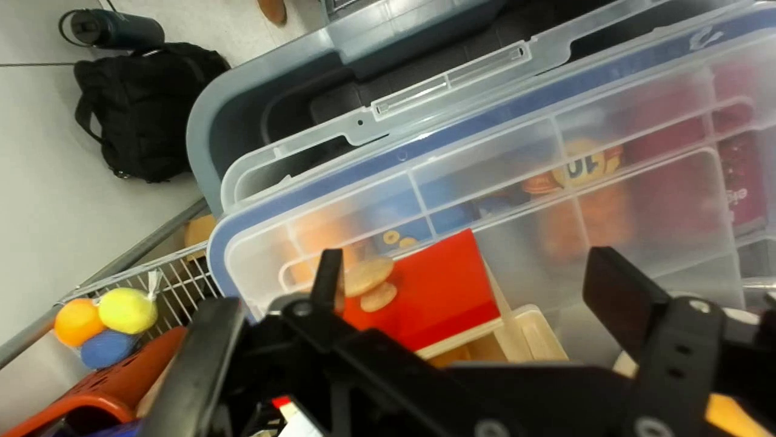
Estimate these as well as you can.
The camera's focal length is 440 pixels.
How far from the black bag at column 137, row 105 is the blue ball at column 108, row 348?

51.8 centimeters.

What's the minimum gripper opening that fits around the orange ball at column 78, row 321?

7.8 centimeters.

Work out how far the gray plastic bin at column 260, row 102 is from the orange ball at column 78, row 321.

49.9 centimeters.

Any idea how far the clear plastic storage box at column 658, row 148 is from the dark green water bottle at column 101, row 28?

112.7 centimeters.

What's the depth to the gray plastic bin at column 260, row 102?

41.1 centimeters.

